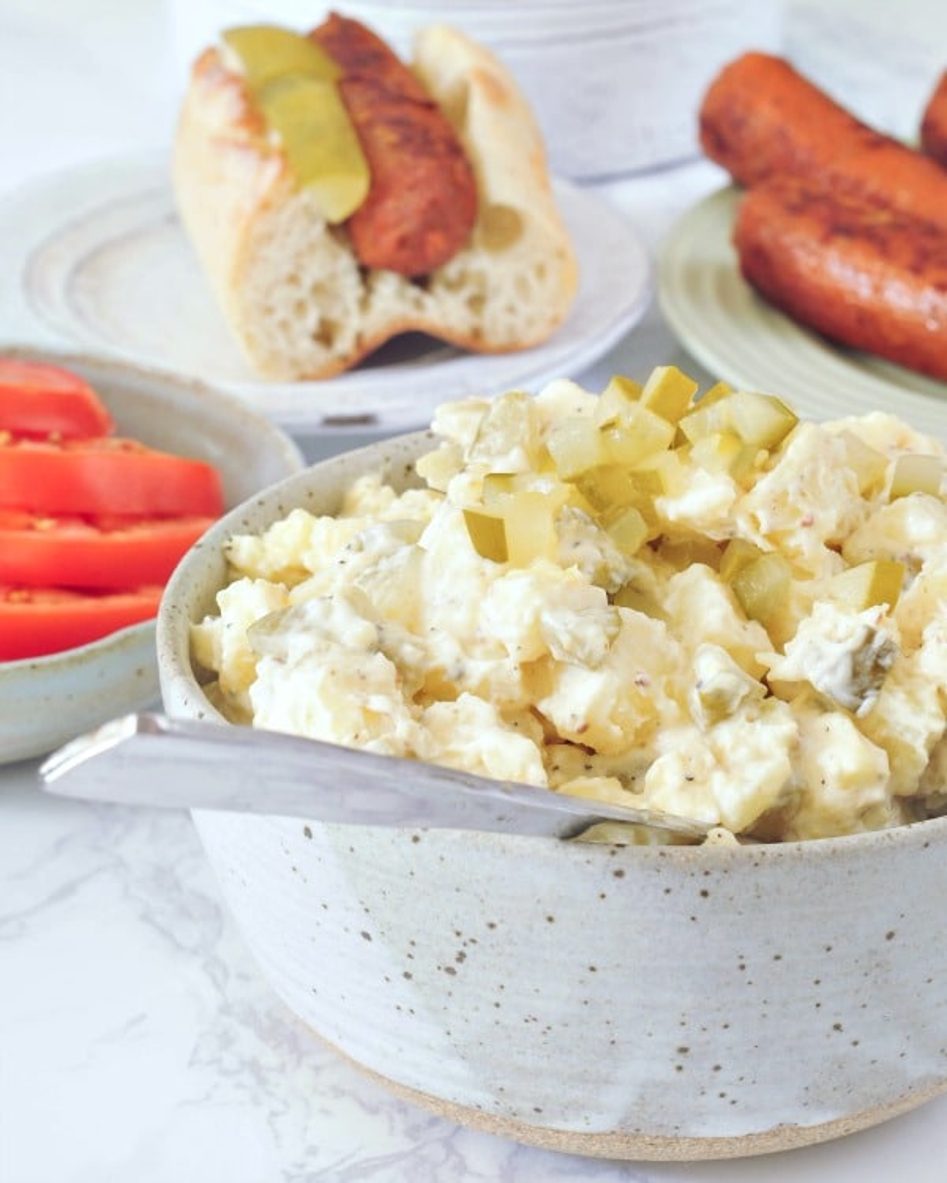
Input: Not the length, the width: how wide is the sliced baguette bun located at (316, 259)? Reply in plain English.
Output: The sliced baguette bun located at (316, 259) is approximately 0.087 metres in width.
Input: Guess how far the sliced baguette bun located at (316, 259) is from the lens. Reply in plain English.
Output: The sliced baguette bun located at (316, 259) lies at roughly 0.676 metres from the camera.
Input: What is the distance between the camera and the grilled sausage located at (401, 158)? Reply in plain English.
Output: The distance between the lens and the grilled sausage located at (401, 158) is 0.667 metres.
